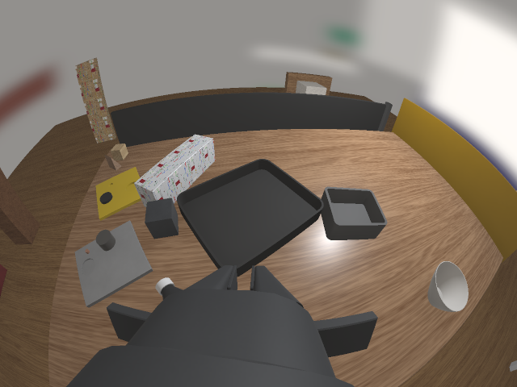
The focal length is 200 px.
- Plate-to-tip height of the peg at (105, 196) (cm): 0.8
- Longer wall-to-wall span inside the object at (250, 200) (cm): 24.8
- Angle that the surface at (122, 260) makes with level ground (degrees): 0
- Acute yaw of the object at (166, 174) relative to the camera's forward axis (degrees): 19
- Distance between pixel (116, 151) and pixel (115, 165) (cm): 5.8
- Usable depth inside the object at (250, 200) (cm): 3.2
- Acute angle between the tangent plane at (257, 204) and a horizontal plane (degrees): 0
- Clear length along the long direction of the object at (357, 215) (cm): 11.9
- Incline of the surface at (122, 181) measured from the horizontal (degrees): 0
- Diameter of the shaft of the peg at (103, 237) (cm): 3.9
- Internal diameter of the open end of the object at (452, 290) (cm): 11.5
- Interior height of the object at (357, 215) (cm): 4.6
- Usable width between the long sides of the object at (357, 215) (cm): 9.8
